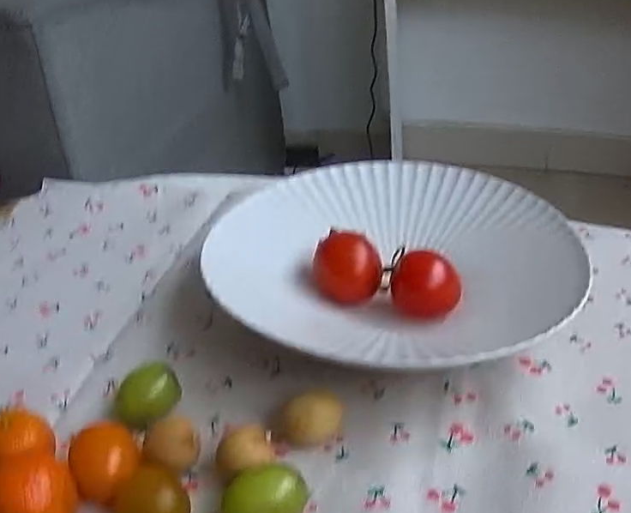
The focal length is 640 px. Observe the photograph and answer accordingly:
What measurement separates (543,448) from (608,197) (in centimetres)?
114.5

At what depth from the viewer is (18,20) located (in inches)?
18.69

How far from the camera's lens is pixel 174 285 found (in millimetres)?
401

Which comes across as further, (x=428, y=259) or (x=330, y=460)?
(x=428, y=259)

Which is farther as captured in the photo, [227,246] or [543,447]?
[227,246]

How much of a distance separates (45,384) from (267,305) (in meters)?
0.132

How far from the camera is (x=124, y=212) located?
19.71 inches

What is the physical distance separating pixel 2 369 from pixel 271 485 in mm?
205

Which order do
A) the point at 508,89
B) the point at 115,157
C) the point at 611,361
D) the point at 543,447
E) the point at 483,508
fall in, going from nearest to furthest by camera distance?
the point at 483,508 < the point at 543,447 < the point at 611,361 < the point at 115,157 < the point at 508,89

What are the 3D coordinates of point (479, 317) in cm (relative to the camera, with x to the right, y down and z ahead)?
(8.6, 3.0, 32.5)

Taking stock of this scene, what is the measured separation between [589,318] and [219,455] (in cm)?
22.8

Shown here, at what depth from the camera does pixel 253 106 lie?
1088mm

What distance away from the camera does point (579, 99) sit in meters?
1.306

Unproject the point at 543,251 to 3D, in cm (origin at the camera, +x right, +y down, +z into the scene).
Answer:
(13.0, -0.7, 35.0)

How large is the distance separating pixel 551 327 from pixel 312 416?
116 mm

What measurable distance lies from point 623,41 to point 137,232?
1.187 meters

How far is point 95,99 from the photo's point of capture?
57.8cm

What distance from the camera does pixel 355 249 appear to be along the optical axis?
346 mm

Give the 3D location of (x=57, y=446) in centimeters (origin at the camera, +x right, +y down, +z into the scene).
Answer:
(-12.7, 9.0, 28.6)

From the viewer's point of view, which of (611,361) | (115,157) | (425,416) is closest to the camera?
(425,416)

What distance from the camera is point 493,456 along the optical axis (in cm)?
26.7

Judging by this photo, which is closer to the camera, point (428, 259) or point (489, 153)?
point (428, 259)

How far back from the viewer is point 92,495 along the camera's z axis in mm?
245
